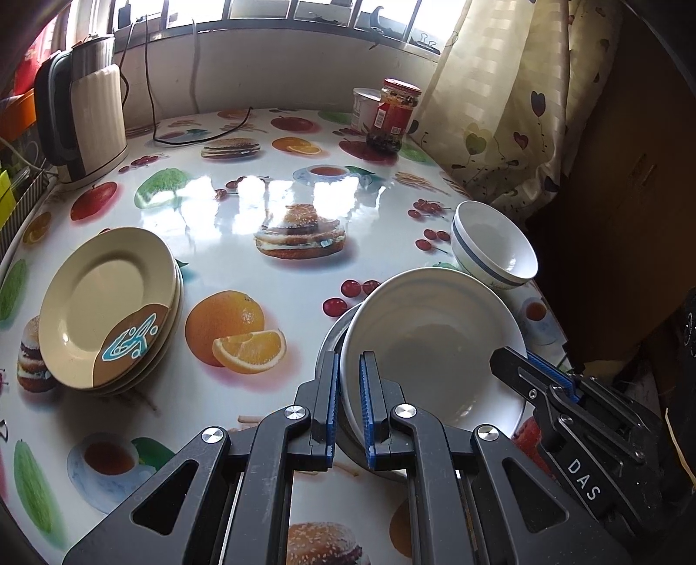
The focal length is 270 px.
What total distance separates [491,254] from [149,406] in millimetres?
369

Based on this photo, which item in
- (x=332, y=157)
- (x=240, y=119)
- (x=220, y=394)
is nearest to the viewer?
(x=220, y=394)

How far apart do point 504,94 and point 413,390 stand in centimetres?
60.8

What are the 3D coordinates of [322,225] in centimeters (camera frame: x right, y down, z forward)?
(-2.5, -7.0, 27.7)

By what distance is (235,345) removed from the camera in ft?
0.600

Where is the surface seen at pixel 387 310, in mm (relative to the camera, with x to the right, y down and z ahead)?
(22, 10, 141)

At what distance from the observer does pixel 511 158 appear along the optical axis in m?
0.512

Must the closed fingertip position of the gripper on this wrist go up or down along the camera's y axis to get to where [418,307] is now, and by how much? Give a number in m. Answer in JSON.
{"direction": "up", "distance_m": 0.025}

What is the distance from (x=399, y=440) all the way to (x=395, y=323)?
0.270 ft

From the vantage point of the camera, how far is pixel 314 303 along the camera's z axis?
0.722 feet

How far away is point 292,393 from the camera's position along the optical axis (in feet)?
0.571

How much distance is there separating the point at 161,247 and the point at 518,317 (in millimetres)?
370

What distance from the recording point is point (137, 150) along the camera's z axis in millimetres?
305

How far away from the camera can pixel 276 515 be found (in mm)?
41

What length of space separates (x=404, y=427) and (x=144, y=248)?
0.226 meters

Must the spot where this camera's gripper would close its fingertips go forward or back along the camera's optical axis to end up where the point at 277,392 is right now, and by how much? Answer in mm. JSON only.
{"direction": "forward", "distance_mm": 41}

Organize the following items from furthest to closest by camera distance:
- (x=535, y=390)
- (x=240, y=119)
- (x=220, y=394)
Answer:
1. (x=240, y=119)
2. (x=220, y=394)
3. (x=535, y=390)

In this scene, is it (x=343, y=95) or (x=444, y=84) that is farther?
(x=343, y=95)

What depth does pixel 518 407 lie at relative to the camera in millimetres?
117

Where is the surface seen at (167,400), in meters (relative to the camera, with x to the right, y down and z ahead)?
(-0.125, 0.077, 0.145)

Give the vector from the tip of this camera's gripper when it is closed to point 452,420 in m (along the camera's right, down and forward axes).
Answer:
(0.065, 0.044, 0.008)

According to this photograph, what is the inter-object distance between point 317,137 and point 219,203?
0.819ft

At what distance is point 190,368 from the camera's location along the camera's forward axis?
0.536 feet

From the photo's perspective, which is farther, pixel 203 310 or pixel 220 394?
pixel 203 310

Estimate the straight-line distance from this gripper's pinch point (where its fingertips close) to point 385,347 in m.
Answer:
0.026

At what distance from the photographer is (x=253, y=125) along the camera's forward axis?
408 millimetres

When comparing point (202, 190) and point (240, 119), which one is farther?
point (240, 119)
